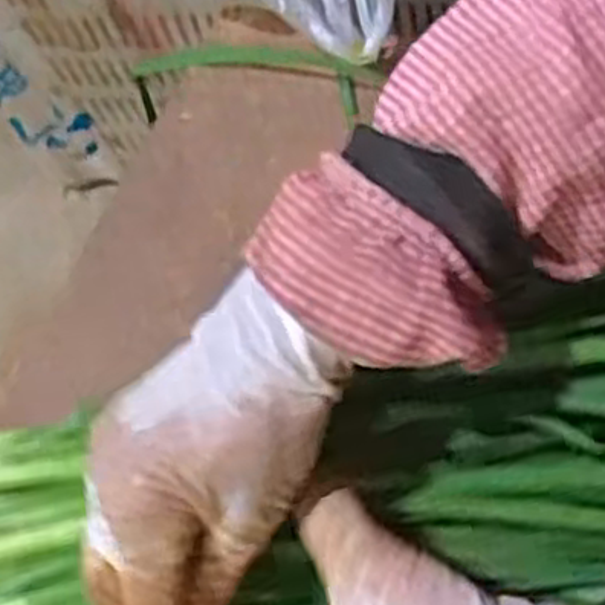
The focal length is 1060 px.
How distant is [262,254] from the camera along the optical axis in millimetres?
355

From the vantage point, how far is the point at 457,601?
33.1cm

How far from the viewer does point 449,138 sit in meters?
0.340

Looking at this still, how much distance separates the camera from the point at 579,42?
328mm

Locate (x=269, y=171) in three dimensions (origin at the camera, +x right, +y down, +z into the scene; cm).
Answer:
(-1.7, -7.0, 56.9)

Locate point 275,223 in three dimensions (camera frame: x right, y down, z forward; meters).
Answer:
(-0.008, -0.027, 0.356)

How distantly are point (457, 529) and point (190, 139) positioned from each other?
0.929ft

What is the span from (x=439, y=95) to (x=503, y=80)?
0.022 m

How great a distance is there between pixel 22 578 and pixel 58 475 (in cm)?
3.8

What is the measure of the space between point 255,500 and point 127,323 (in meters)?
0.215

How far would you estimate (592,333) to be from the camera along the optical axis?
41.2 cm

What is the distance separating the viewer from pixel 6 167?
97.7 centimetres

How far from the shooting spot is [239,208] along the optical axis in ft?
1.833

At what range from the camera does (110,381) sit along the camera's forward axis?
544 millimetres

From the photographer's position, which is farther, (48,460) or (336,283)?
(48,460)

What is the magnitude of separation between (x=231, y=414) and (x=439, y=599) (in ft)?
0.287

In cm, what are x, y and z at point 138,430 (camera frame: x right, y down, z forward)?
(-5.3, 4.1, 35.6)

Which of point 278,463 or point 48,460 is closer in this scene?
point 278,463

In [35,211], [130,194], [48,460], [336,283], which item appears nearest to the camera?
[336,283]

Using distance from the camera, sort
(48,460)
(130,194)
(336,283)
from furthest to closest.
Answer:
1. (130,194)
2. (48,460)
3. (336,283)

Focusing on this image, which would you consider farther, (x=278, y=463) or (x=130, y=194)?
(x=130, y=194)

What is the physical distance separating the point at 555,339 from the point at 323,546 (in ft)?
0.415

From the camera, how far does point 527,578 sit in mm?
399
